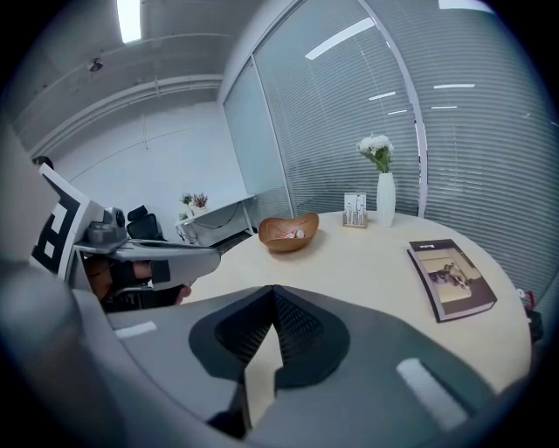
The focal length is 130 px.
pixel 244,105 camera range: 50.6 in
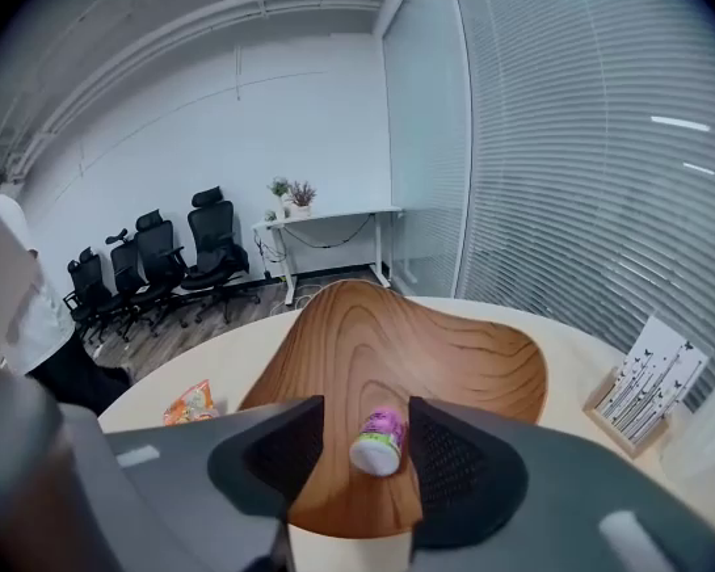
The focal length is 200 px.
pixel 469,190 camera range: 29.9 in
